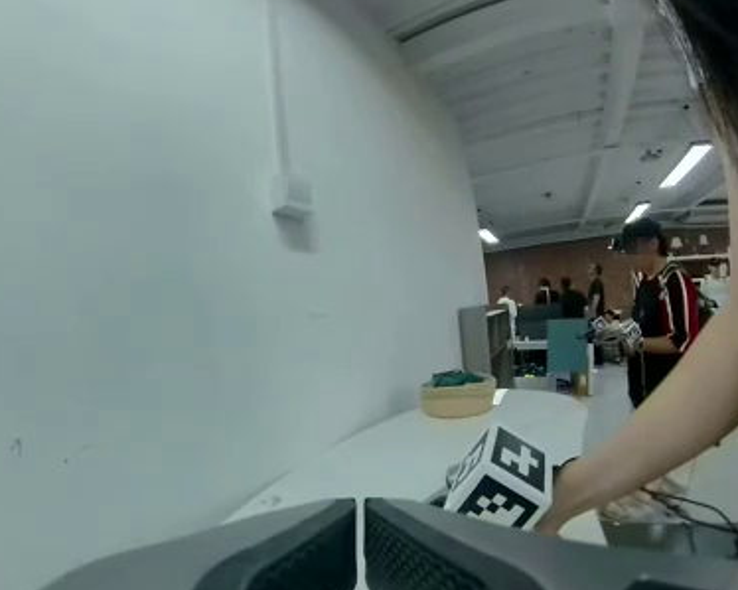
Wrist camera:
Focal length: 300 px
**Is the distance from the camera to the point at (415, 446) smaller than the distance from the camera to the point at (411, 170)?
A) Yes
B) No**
A) Yes

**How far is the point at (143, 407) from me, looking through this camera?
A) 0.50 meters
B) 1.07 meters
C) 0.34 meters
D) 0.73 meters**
C) 0.34 meters

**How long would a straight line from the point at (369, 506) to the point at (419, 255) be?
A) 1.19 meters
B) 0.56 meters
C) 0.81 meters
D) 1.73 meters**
A) 1.19 meters

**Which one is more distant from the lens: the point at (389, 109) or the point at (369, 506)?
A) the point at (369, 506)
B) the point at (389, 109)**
B) the point at (389, 109)

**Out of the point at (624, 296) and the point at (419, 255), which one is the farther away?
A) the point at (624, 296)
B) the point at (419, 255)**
A) the point at (624, 296)

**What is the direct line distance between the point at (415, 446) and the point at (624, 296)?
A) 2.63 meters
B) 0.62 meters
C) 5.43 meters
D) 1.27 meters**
C) 5.43 meters

